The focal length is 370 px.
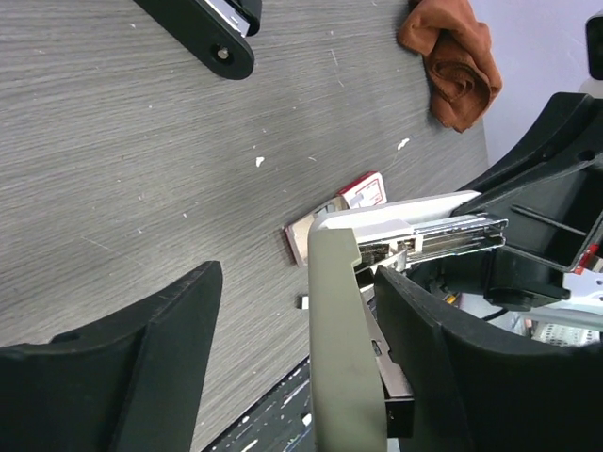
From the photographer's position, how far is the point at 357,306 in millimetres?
109

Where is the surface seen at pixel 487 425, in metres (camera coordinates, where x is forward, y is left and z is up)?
(0.062, -0.031, -0.033)

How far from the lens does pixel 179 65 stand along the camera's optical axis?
0.875 ft

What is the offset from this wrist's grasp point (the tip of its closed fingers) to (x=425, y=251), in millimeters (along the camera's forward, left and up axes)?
(26, -61, 5)

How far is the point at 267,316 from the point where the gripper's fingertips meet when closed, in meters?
0.188

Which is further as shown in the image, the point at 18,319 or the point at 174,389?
the point at 18,319

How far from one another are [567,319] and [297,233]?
0.676 m

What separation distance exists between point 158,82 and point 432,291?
424 mm

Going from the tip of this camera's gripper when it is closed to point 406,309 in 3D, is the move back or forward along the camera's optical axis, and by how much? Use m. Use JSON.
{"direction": "back", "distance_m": 0.050}

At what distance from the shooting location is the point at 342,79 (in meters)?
0.391

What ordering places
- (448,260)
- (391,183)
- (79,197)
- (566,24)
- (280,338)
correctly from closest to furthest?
(79,197) → (280,338) → (391,183) → (448,260) → (566,24)

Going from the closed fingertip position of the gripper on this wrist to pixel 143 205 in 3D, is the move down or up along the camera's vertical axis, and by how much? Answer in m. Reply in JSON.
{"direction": "up", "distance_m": 0.032}

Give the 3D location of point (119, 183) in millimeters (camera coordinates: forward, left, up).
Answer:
(240, 119, 29)

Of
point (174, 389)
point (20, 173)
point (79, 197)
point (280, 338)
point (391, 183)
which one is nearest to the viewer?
point (174, 389)

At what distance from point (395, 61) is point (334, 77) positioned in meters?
0.125

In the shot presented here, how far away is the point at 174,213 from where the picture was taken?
0.266m

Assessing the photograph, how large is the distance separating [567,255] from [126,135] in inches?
11.07

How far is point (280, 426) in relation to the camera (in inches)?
13.20

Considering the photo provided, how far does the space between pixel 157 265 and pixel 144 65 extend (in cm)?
13.7

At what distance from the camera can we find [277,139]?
33.1 centimetres

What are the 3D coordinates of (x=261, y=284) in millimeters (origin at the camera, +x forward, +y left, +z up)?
(320, 35, -49)

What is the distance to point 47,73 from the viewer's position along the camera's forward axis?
0.212 m

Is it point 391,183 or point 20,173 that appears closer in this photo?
point 20,173

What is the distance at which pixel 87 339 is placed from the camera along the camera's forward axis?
6.9 cm

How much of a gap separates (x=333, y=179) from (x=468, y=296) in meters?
0.327

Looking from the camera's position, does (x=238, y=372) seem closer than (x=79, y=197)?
No

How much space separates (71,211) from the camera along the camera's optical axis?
22.1 cm
